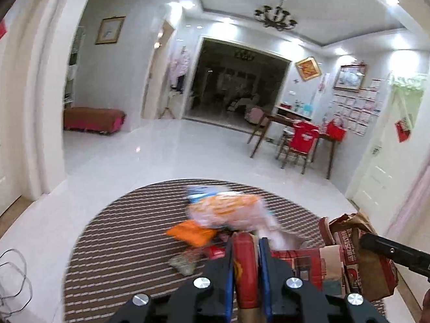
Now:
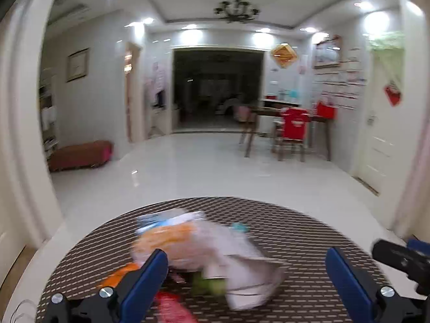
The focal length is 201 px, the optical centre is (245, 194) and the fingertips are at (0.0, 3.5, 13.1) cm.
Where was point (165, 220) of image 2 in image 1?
[214, 192]
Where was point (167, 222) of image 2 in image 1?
[220, 193]
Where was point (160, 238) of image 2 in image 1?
[225, 203]
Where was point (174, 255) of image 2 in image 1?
[236, 217]
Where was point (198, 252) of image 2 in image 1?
[257, 217]
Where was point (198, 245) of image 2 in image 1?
[259, 212]
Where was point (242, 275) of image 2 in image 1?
[279, 242]
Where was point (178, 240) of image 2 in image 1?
[244, 205]
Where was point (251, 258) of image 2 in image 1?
[285, 231]
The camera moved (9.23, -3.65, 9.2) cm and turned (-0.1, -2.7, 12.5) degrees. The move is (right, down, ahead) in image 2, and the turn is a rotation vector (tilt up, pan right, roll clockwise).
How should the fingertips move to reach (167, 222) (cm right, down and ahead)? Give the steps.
In image 1: (220, 193)
Lens distortion: too large to triangulate
Depth ≈ 31.5 cm
Right of the camera ≈ -13.1 cm
Down from the camera ≈ 4.7 cm
Offset = (right, down, depth) - fingertips = (-13.1, 4.7, 31.5) - (0.0, 3.5, 13.1) = (-13.1, 1.2, 18.4) cm
If I closed now, would that point be between the fingertips? no
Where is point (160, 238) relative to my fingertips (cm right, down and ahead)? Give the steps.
In image 1: (225, 203)
Lens distortion: too large to triangulate
Depth ≈ 22.9 cm
Right of the camera ≈ -10.6 cm
Down from the camera ≈ 5.5 cm
Offset = (right, down, depth) - fingertips = (-10.6, 5.5, 22.9) - (0.0, 3.5, 13.1) = (-10.6, 2.0, 9.8) cm
If I closed now, would that point be between the fingertips? no
